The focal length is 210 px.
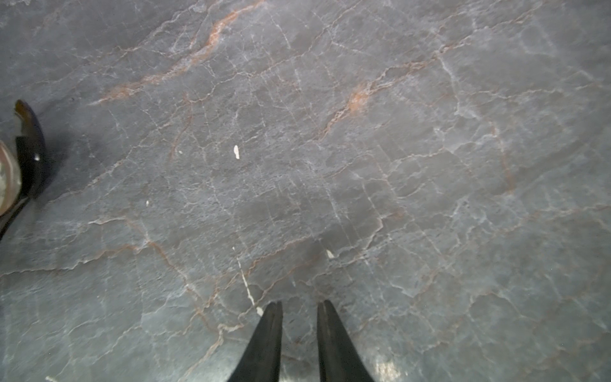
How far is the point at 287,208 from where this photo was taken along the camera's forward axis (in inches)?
5.11

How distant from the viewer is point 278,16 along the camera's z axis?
0.157m

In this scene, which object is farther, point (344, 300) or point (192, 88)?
point (192, 88)

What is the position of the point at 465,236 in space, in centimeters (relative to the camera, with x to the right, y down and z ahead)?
(9.4, 2.5, 12.2)

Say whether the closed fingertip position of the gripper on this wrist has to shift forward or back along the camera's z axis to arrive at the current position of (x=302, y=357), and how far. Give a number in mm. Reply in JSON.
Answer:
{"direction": "forward", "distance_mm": 19}

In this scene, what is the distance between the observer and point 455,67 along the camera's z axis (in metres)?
0.142

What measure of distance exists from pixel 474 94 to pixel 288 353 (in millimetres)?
184

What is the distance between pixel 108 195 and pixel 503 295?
238mm

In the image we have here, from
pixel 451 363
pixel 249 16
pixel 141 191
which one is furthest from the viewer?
pixel 249 16

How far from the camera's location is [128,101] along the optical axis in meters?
0.150

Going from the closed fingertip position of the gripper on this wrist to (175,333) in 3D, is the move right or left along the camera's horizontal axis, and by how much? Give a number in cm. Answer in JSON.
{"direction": "left", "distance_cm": 7.0}

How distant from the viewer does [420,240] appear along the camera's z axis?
122 millimetres

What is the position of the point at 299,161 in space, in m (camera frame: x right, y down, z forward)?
(0.000, -0.017, 0.135)

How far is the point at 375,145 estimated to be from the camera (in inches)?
5.31

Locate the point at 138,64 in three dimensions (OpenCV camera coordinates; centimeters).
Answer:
(-11.7, -8.5, 15.5)

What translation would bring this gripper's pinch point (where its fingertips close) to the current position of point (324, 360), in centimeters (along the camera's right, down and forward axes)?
(0.8, 0.3, -2.3)

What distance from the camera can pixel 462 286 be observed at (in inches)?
4.59

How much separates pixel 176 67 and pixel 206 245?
0.121 metres

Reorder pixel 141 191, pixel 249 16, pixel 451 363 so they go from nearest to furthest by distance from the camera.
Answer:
pixel 451 363 → pixel 141 191 → pixel 249 16

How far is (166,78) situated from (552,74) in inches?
10.17

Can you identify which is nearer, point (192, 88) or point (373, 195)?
point (373, 195)

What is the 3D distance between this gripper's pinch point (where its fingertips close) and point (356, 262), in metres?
0.043

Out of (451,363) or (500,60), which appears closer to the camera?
(451,363)

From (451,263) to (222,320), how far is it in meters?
0.131

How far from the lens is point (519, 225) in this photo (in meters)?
0.121

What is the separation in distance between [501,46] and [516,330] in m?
0.163

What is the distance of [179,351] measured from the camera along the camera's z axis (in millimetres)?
117
